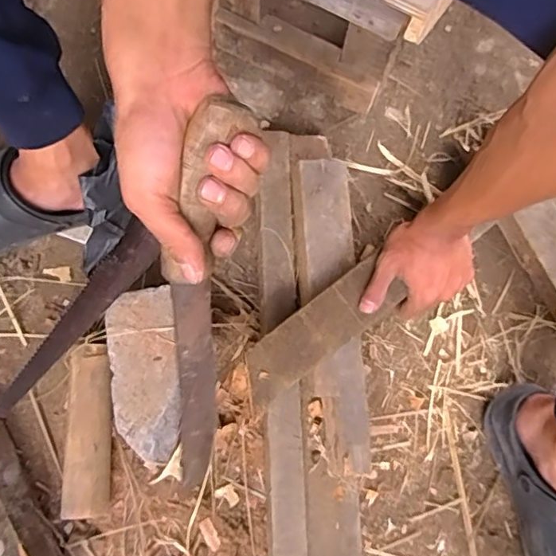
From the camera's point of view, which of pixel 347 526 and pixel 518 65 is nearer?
pixel 347 526

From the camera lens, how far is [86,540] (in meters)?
0.611

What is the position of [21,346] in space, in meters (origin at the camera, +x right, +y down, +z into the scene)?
(-0.310, 0.082, 0.663)

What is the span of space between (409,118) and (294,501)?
0.511m

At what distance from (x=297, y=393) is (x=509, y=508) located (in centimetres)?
29.4

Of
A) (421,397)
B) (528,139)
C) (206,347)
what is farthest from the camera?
(421,397)

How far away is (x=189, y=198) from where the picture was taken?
1.069 ft

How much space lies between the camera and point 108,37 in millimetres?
295

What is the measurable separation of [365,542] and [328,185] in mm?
413

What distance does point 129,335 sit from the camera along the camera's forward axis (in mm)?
602

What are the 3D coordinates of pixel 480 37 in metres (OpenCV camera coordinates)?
(0.292, -0.346, 0.787)

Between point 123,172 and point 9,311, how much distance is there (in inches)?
17.69

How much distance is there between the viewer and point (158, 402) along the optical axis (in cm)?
58.6

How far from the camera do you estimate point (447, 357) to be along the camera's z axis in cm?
67.9

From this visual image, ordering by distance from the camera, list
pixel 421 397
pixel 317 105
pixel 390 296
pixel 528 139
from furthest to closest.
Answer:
pixel 317 105, pixel 421 397, pixel 390 296, pixel 528 139

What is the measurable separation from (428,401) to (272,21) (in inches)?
20.29

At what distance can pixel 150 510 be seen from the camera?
0.625 meters

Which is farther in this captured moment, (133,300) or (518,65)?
(518,65)

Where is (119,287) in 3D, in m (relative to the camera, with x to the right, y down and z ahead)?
(-0.180, 0.011, 0.619)

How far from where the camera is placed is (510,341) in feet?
2.275

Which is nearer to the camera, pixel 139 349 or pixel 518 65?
pixel 139 349

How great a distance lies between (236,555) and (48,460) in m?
0.241

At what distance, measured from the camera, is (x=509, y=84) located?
2.520 feet
